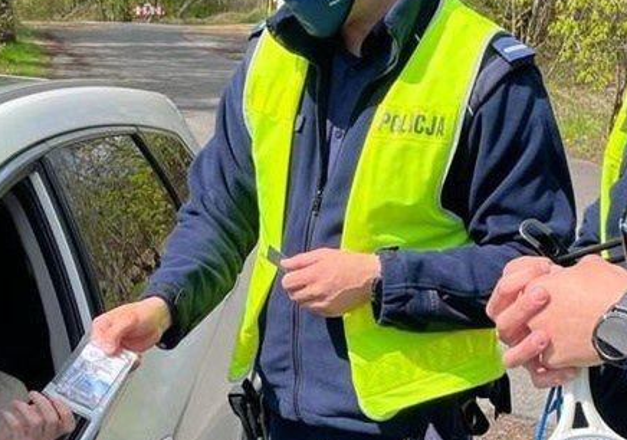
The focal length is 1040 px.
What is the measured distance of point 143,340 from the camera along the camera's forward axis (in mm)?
2077

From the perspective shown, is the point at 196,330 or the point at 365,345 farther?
the point at 196,330

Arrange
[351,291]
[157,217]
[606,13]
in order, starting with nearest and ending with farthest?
[351,291] < [157,217] < [606,13]

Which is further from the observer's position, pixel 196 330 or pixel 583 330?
pixel 196 330

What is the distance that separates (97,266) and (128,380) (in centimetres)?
28

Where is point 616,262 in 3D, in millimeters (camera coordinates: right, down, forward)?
(452, 63, 1571)

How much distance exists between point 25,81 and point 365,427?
4.00 feet

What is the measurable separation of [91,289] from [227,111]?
0.51m

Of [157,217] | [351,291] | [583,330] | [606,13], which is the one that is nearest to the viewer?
[583,330]

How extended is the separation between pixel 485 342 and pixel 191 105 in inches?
544

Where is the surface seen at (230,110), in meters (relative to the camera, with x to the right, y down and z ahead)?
(-0.19, -0.25, 2.35)

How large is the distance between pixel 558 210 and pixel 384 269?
37cm

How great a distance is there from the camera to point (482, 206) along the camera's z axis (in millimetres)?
2027

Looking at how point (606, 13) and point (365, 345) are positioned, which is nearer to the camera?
point (365, 345)

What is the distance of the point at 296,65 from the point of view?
87.6 inches

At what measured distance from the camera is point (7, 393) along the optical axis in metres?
2.20

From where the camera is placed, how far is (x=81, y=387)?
202 centimetres

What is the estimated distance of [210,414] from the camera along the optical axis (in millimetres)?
2686

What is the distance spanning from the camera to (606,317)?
51.9 inches

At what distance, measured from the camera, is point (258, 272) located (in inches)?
89.1

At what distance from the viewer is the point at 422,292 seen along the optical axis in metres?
1.97

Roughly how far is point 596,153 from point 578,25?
141 cm

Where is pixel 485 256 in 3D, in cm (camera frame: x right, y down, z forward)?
(33, 7, 199)
